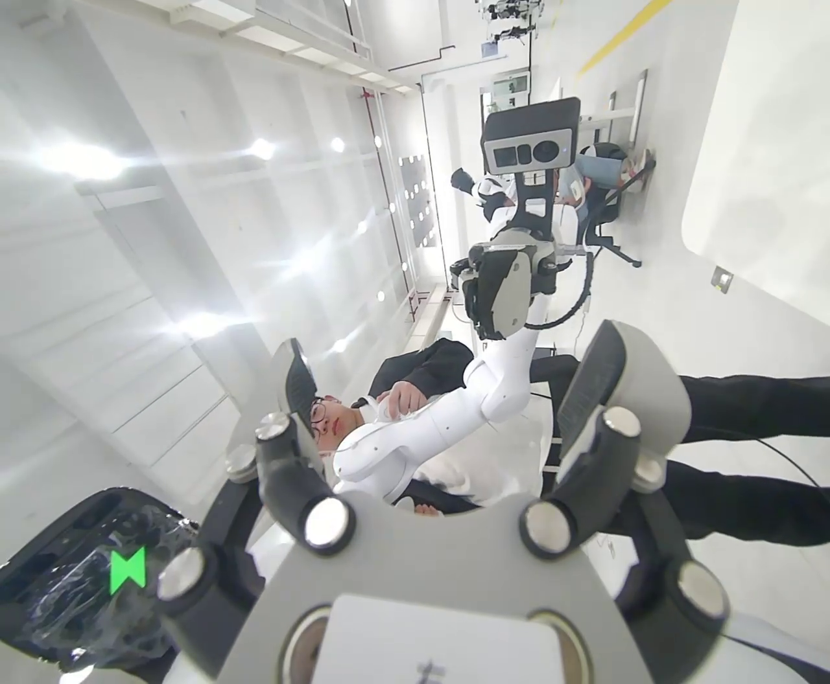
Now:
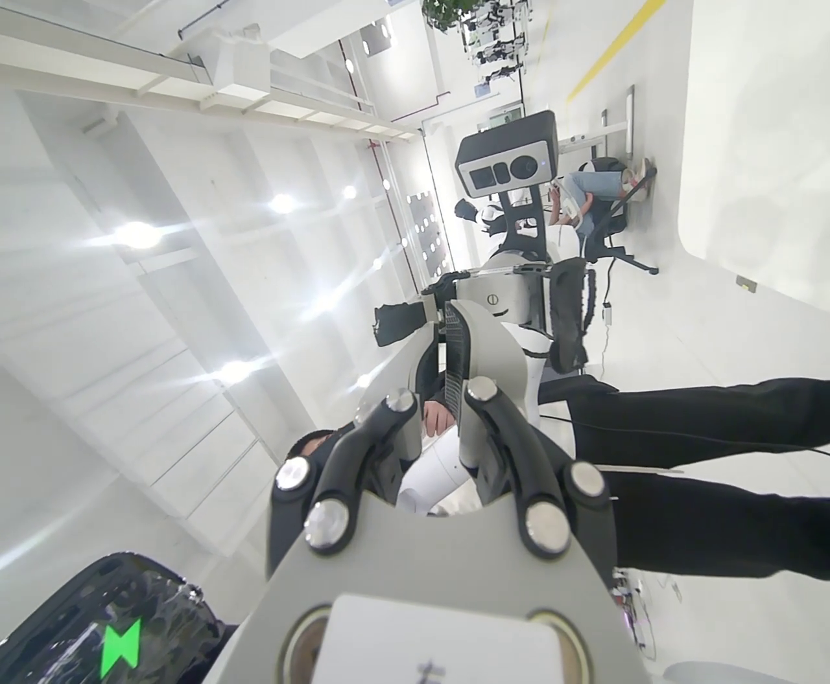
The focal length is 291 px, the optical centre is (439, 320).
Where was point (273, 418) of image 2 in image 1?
[244, 375]
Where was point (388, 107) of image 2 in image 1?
[386, 53]
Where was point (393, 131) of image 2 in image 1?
[390, 82]
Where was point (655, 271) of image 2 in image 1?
[638, 264]
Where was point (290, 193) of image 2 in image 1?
[271, 138]
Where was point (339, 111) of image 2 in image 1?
[332, 49]
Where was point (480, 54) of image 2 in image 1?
[491, 8]
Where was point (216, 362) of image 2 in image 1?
[184, 313]
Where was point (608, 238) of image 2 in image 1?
[598, 227]
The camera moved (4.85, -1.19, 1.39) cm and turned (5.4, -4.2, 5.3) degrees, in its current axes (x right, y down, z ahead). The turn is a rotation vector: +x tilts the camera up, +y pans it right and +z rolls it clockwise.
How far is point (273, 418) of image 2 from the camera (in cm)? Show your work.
Match in image 1: (244, 375)
Lens distortion: small
With the camera's turn undone = (244, 375) rotated by (-5.4, 4.2, -5.3) degrees = (276, 417)
Parallax in x = 276 - 273 = 3 px, too small to triangulate
Depth by eye ≈ 503.6 cm
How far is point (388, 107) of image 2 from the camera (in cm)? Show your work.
Match in image 1: (386, 53)
Lens distortion: small
With the camera's turn undone = (386, 53) rotated by (-5.4, 4.2, -5.3) degrees = (390, 107)
Parallax in x = 390 - 388 = 2 px, too small to triangulate
Depth by eye ≈ 658.6 cm
